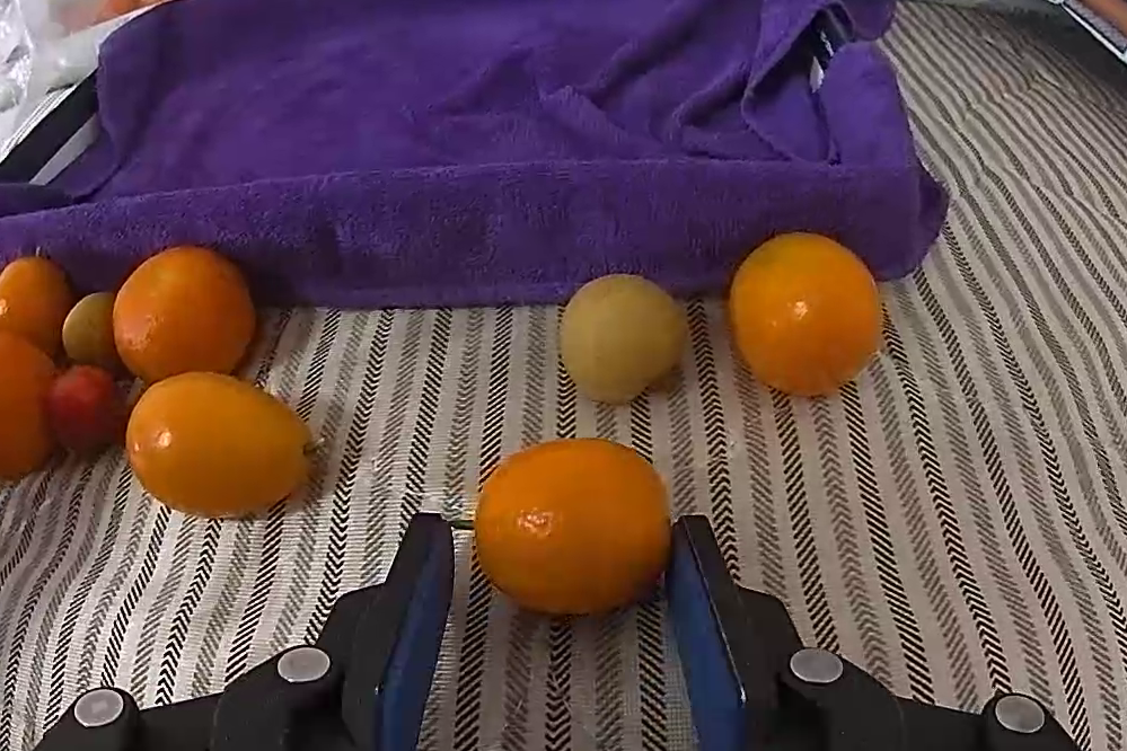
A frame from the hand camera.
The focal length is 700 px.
the depth move for the pale round fruit near (x=624, y=335) to reach the purple towel near (x=524, y=116), relative to the camera, is farther
versus the purple towel near (x=524, y=116), the small orange fruit near (x=574, y=518) in camera depth: closer
Sliding the pale round fruit near (x=624, y=335) over to the small orange fruit near (x=574, y=518) would move it in the image in this vertical direction: down.
In image terms, the vertical direction the pale round fruit near (x=624, y=335) must move to reach the purple towel near (x=524, y=116) is up.
